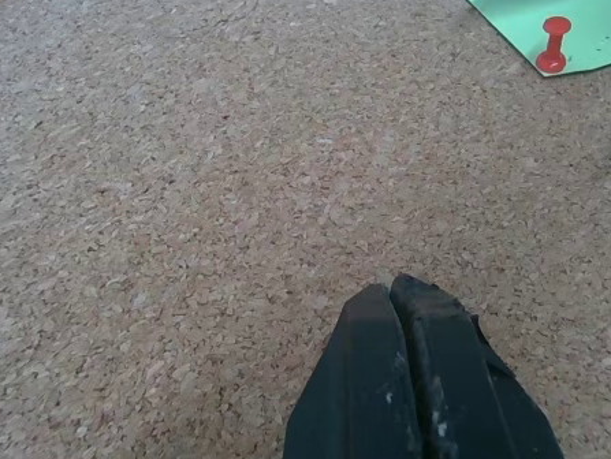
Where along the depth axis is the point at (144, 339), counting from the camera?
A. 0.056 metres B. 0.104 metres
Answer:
B. 0.104 metres
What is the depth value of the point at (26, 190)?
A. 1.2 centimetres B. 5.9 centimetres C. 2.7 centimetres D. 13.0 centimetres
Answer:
D. 13.0 centimetres
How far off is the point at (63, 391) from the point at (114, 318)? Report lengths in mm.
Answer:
16 millimetres
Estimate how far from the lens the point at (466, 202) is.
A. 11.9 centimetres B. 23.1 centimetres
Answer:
A. 11.9 centimetres
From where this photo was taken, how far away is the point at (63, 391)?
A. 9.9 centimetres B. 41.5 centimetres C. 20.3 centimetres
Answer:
A. 9.9 centimetres
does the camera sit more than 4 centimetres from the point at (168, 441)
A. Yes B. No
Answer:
A. Yes
